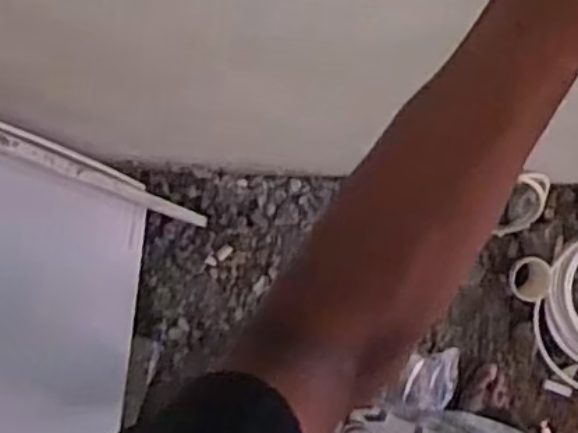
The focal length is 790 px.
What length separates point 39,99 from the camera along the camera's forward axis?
906mm

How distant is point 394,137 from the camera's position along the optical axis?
13.01 inches

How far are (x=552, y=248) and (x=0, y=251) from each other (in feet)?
3.043

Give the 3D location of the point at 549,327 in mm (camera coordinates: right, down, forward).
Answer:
(461, 195, 1395)

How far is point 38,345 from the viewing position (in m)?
1.138

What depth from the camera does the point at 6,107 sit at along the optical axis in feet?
2.959

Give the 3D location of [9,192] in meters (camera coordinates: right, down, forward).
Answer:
(-0.338, -0.031, 0.975)

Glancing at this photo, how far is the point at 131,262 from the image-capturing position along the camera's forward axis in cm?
134.1

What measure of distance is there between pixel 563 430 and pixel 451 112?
1238 millimetres

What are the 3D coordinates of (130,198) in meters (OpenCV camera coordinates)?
(-0.244, -0.030, 1.234)

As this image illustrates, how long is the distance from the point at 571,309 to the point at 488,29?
3.896 feet

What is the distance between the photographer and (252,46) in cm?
67.0

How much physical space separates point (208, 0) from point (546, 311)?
3.284ft

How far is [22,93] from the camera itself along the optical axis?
0.890m

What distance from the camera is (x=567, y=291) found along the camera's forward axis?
54.30 inches

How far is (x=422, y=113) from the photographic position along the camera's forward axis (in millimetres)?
318
